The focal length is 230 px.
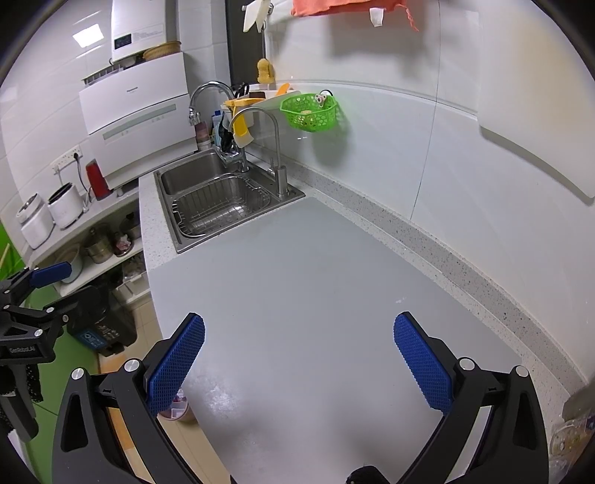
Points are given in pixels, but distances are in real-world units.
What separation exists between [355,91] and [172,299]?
597 millimetres

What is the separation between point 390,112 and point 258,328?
483 mm

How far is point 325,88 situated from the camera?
46.7 centimetres

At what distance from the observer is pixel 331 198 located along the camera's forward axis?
64.7 cm

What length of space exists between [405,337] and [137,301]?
1740 millimetres

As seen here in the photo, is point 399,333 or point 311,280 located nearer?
point 399,333

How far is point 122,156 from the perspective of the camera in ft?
2.585

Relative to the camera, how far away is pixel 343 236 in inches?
20.90

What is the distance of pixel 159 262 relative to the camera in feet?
1.605

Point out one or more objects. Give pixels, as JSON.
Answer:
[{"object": "black bin", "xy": [100, 320]}]

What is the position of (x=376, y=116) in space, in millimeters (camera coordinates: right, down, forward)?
(163, -291, 404)

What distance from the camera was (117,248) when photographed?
110.6 cm

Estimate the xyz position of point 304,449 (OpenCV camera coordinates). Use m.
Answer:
(0.005, 0.266, 0.226)

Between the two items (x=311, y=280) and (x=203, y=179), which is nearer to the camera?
(x=311, y=280)

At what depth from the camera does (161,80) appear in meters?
0.687

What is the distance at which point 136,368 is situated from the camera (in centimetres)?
6.1

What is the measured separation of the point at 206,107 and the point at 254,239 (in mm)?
1066

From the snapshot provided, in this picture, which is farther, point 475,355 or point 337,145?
point 337,145
